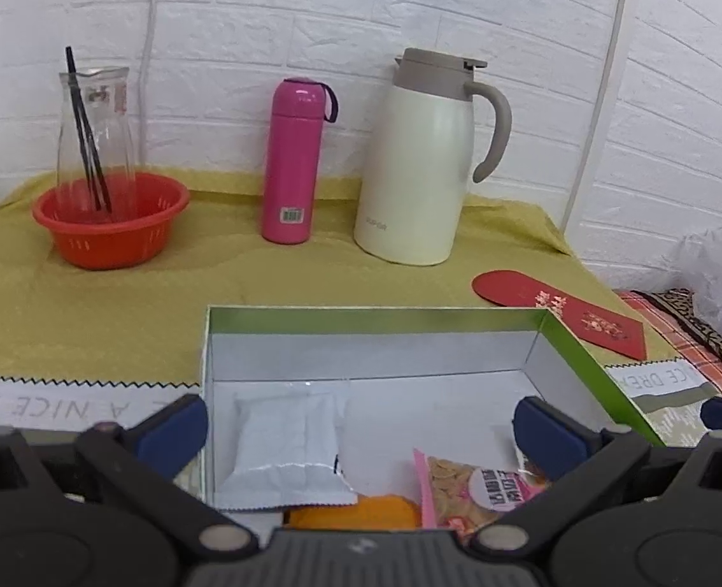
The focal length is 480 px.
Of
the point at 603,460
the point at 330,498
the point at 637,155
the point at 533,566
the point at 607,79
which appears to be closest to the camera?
the point at 533,566

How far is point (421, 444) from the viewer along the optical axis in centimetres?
32.6

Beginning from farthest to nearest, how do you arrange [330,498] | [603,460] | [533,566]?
[330,498], [603,460], [533,566]

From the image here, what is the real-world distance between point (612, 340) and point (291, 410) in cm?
38.9

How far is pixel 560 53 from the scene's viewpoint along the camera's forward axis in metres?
0.599

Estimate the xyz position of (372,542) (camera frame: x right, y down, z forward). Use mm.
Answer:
(1, 35, 59)

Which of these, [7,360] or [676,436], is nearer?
[7,360]

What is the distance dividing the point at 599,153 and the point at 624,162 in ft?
0.232

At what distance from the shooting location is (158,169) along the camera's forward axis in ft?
1.861

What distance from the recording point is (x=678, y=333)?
0.699 meters

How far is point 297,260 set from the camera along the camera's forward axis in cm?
55.1

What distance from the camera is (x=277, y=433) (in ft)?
0.892

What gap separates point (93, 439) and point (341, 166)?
1.913 feet

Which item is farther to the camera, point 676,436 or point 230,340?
point 676,436

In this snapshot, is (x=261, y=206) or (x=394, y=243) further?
(x=261, y=206)

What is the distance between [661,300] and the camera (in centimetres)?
80.8

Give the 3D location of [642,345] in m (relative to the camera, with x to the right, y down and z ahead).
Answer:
(0.333, 0.063, 0.489)

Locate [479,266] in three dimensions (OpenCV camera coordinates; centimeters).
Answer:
(15.6, -3.5, 61.3)

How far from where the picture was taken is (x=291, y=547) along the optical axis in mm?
58

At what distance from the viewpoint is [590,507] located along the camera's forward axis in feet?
0.222

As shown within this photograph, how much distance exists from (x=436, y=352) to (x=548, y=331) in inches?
3.95

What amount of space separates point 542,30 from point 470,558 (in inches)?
28.01

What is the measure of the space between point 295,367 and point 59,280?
27.8 centimetres
